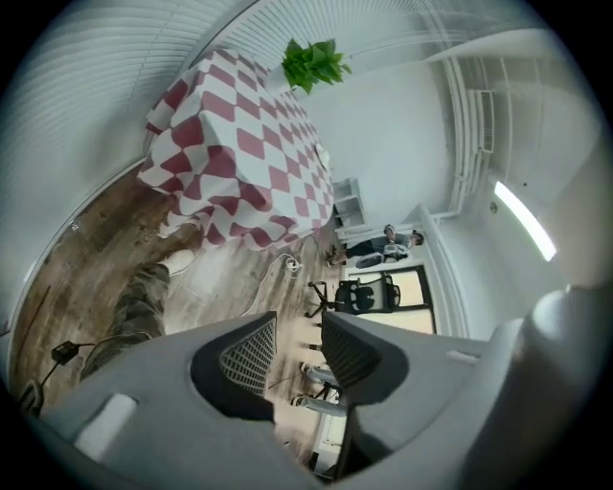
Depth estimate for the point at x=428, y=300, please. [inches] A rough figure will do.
The camera is 83 in from the point at x=428, y=300.
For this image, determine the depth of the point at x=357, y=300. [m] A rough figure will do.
Around 1.87 m.
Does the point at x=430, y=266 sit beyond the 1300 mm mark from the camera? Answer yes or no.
yes
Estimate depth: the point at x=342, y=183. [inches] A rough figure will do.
Close to 115 in.
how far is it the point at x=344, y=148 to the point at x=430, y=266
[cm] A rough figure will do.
My estimate is 292 cm.
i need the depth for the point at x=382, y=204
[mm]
It's roughly 3043 mm from the lens.
